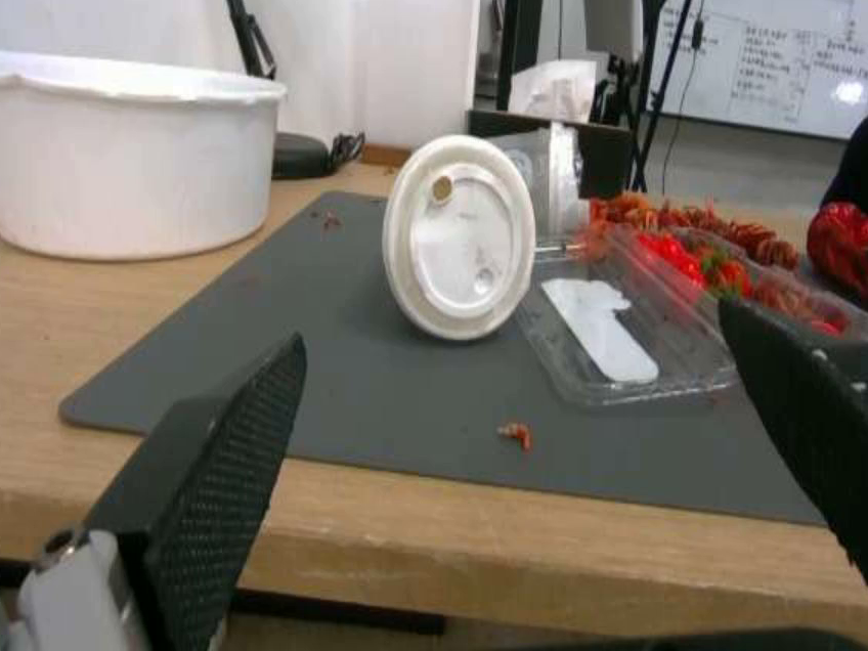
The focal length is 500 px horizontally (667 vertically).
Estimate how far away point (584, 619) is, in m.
0.174
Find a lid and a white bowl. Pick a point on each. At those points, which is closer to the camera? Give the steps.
Lid: pixel (459, 229), depth ≈ 28.0 cm
White bowl: pixel (111, 161), depth ≈ 31.9 cm
Comparison: 28.0 < 31.9
Closer to the camera: lid
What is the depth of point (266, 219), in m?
0.462
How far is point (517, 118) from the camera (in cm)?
66.4
